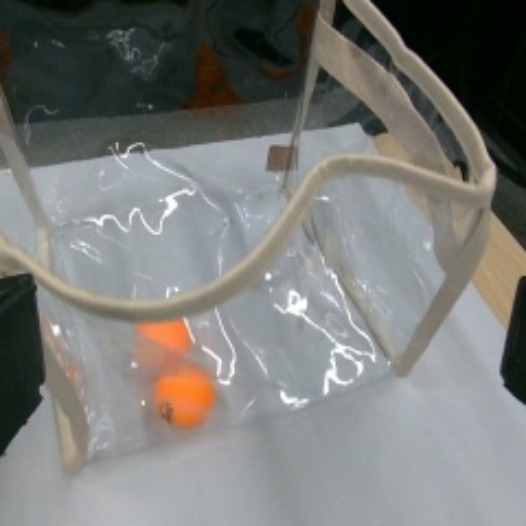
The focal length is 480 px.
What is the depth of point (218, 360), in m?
0.349
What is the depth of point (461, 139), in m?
0.207
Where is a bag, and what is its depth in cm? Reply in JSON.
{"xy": [233, 196], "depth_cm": 44.4}
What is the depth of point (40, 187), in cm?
42.8
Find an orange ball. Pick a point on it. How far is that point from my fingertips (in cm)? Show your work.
Where the fingertips would meet: at (269, 290), depth ≈ 11.2 cm
Orange ball: at (185, 391), depth ≈ 32.4 cm
Ahead = object depth - fingertip depth = 32.4 - 11.2 = 21.2 cm
Right of the fingertips ≈ -4.0 cm
Down from the fingertips ≈ 8.1 cm
Straight-line distance = sqrt(ahead^2 + right^2 + down^2) = sqrt(21.2^2 + (-4.0)^2 + 8.1^2) = 23.0 cm
